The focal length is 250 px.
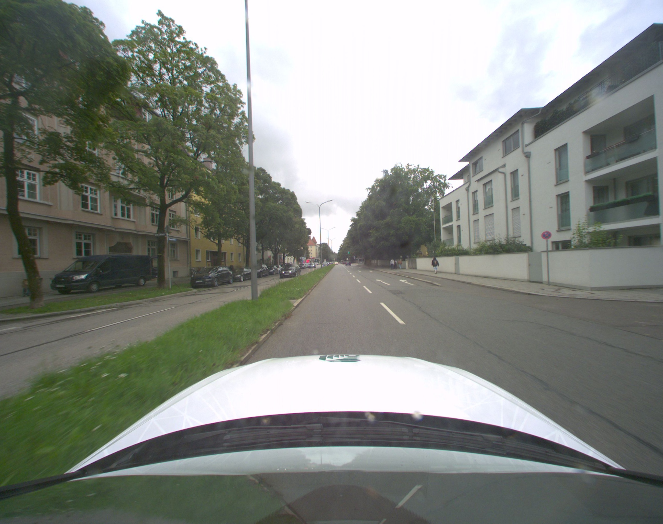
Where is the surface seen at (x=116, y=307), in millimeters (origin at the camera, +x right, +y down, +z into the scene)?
(-9723, 2046, 10980)

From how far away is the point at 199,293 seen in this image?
15.2 meters

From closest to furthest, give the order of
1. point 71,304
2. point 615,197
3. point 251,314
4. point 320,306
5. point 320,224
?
point 251,314
point 320,306
point 71,304
point 615,197
point 320,224

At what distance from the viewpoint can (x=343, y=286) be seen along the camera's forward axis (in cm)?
1527

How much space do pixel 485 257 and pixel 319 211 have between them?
77.7 feet

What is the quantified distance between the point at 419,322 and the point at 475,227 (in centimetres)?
2320

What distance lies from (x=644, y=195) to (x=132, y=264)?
30.3 meters

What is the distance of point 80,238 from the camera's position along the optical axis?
20.3 m

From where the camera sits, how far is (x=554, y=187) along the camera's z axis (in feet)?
52.0

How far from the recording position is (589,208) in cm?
1384

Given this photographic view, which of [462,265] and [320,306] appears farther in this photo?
[462,265]

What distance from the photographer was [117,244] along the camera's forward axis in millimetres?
22441

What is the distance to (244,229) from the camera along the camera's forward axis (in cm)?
2920

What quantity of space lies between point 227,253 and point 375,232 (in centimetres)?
2615

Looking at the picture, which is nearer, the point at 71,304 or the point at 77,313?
the point at 77,313

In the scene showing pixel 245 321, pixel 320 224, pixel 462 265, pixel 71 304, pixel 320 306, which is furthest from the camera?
pixel 320 224

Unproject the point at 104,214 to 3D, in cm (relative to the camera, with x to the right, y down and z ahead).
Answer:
(-1886, -370, 2021)

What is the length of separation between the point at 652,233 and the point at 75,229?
117 ft

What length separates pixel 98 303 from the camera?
11448 mm

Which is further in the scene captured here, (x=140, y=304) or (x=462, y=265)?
(x=462, y=265)

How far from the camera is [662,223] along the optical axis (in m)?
10.7

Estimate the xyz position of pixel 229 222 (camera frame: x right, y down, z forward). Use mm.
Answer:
(-11298, -3992, 26235)

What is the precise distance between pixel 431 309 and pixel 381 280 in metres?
11.9
